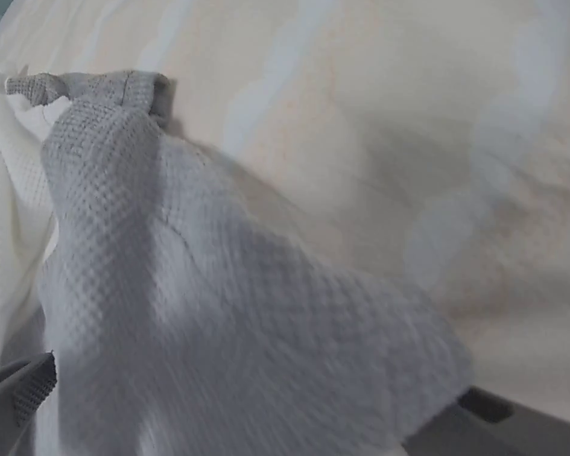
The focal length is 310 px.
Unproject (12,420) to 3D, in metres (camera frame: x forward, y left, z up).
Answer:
(0.053, 0.065, -0.053)

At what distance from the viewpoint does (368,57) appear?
3.56 inches

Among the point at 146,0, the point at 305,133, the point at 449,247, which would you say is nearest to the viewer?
the point at 449,247

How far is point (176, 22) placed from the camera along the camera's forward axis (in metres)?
0.130

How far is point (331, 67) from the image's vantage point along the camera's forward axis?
9.5 centimetres

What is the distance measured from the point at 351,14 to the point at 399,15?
0.016 m

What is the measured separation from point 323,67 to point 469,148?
0.051 m

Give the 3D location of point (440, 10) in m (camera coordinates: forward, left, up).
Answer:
(0.082, -0.052, 0.064)

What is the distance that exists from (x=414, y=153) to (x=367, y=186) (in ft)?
0.051

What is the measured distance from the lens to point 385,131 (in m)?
0.086

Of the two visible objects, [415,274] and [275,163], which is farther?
[275,163]

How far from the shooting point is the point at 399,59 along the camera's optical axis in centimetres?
8.7

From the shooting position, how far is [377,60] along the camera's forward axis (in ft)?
0.293

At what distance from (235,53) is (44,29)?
28.4 cm

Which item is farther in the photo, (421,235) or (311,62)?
(311,62)

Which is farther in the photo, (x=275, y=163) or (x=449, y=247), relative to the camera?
(x=275, y=163)

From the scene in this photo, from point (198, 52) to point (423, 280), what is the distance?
0.121 meters

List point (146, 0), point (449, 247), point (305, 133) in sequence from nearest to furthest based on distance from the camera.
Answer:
point (449, 247)
point (305, 133)
point (146, 0)

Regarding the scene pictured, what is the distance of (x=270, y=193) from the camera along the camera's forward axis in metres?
0.096

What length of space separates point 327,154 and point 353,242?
0.027m

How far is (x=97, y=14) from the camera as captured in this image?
16.9 cm

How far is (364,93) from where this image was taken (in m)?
0.090

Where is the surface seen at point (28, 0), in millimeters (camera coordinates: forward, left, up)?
(356, 452, 429)
